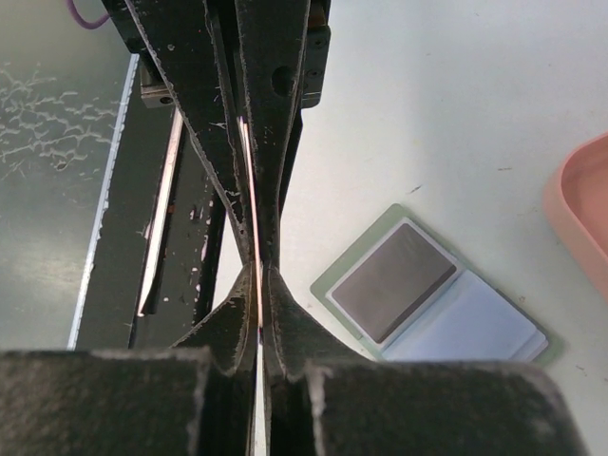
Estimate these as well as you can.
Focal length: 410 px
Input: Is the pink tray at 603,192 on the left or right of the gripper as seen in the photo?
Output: right
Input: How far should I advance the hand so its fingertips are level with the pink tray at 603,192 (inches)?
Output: 5.2
